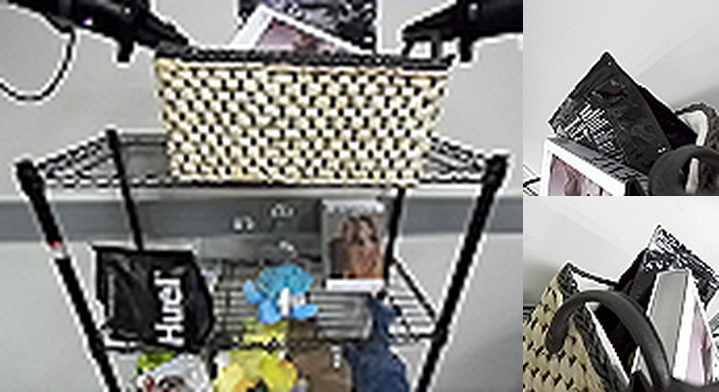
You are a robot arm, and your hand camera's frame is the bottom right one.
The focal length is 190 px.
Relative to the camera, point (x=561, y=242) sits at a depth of 40 centimeters.
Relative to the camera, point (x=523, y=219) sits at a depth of 33 centimeters.
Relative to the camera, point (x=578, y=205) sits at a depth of 37 centimeters.
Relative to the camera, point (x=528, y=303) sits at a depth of 44 centimeters.
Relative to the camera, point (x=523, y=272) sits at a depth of 39 centimeters.
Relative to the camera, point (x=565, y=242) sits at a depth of 41 centimeters.
